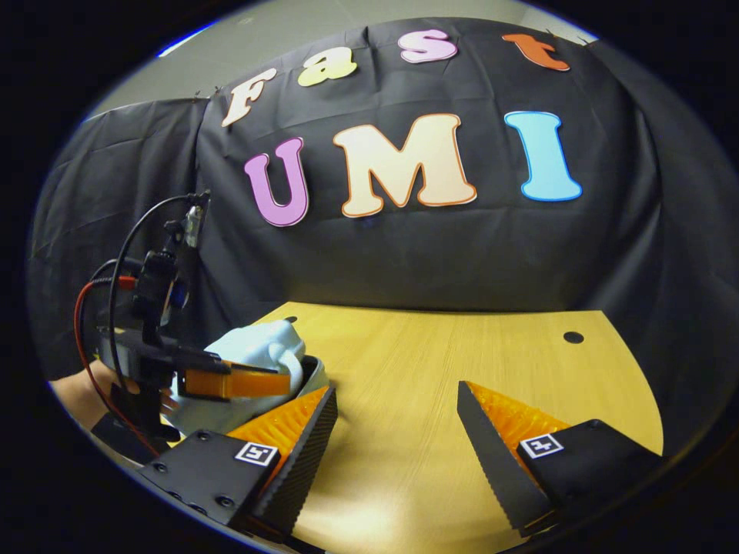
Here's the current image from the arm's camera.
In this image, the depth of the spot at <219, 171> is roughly 0.808 m.
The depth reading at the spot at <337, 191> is 0.669 m.
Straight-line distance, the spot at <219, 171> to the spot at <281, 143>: 0.360 m.
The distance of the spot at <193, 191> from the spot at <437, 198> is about 1.093 m.
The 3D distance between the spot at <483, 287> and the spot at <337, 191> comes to 0.509 m.
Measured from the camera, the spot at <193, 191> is 0.891 m away.
